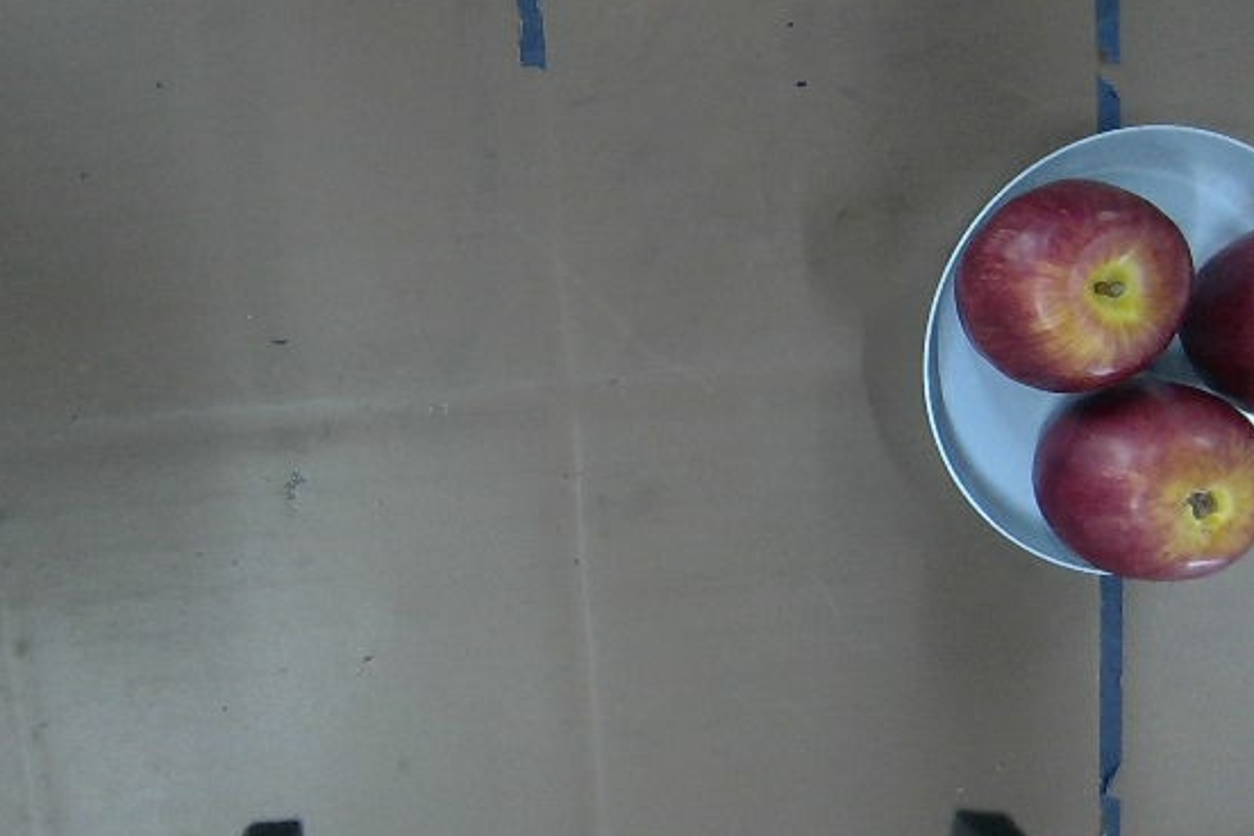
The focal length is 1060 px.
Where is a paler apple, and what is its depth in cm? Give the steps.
Pixel: (1075, 273)
Edge pixels: (999, 209), (1150, 359)
Size in the image = sqrt((1150 - 999)^2 + (359 - 209)^2) = 213 px
Physical size: about 7.6 cm
Distance from the camera = focal length * physical size / size in the image = 1060 * 7.6 / 213 = 37.8 cm
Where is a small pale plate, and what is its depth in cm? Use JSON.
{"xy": [1202, 178], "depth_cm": 42.7}
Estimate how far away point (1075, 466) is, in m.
0.405
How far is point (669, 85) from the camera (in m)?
0.427
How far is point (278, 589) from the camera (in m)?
0.454
